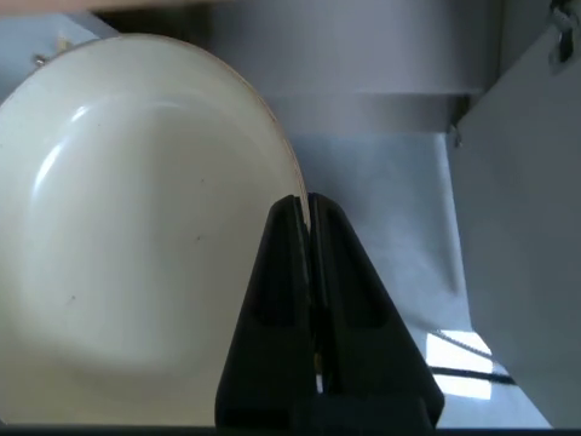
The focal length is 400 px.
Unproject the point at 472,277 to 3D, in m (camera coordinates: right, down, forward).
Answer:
(0.326, 0.108, 0.726)

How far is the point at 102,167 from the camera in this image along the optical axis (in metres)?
0.185

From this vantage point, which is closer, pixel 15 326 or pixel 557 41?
pixel 15 326

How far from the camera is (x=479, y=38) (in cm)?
51.8

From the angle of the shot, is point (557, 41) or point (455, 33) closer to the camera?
point (557, 41)

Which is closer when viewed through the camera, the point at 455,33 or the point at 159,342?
the point at 159,342

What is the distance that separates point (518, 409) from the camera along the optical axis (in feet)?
3.039

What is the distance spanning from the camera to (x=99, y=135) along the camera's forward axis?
0.599 feet

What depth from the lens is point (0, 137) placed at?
165 mm

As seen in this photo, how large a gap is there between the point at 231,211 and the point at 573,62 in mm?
251

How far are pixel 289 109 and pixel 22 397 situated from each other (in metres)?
0.792

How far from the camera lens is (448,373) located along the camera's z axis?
3.132 feet

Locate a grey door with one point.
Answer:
(580, 242)

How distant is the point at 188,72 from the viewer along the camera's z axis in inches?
6.41

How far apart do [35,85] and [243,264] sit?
0.117 meters

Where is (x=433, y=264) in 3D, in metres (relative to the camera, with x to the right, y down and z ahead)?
(0.339, 0.110, 0.956)

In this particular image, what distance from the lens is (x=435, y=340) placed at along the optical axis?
3.147 ft

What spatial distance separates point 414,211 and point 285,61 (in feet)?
1.747
